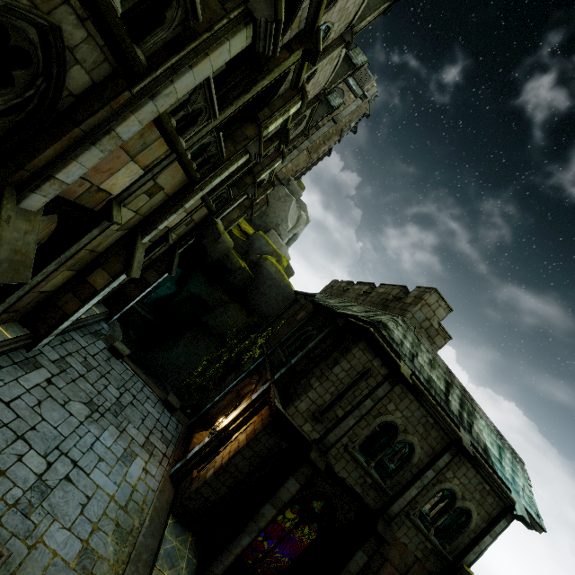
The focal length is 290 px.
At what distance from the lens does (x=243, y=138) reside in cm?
1109

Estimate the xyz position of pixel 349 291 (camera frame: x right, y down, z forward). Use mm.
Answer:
(4348, 286, 20312)

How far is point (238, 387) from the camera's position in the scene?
1535cm

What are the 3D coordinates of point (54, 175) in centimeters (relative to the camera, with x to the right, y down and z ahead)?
(-409, -196, 504)

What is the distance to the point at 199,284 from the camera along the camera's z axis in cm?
2230

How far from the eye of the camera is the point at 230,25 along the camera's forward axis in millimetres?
5266

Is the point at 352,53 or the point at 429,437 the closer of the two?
the point at 429,437

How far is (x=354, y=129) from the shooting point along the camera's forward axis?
38.4 meters

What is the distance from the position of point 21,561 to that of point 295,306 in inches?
628

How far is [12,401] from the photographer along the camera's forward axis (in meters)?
8.65

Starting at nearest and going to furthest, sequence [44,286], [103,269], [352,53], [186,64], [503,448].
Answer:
[186,64]
[44,286]
[103,269]
[503,448]
[352,53]

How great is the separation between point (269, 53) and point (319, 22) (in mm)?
3885

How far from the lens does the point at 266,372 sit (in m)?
14.2

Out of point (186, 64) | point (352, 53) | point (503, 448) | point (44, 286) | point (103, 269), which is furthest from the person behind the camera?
point (352, 53)

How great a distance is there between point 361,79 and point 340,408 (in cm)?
3807

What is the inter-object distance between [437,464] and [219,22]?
47.7 feet

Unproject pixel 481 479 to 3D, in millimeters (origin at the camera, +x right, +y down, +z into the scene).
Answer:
(7650, 7579, 11359)

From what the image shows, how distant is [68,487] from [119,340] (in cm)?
894

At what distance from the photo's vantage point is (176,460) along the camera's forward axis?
12.5 m

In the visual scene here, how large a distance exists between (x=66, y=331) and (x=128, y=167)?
9049 mm

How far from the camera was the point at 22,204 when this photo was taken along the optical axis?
5059mm

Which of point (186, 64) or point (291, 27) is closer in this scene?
point (186, 64)
